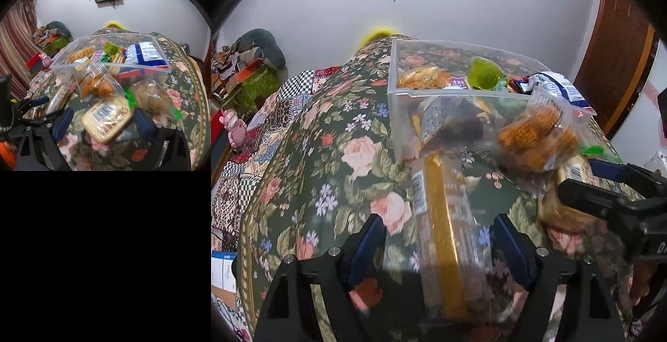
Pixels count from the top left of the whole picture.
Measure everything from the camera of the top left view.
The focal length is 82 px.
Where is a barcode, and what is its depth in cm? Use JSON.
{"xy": [104, 111], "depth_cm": 11.3}
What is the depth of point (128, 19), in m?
0.89
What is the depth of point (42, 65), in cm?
85.2
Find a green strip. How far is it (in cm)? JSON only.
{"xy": [130, 98], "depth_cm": 11.1}
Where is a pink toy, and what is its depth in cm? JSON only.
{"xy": [45, 59], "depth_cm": 79.5}
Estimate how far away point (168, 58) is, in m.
0.21
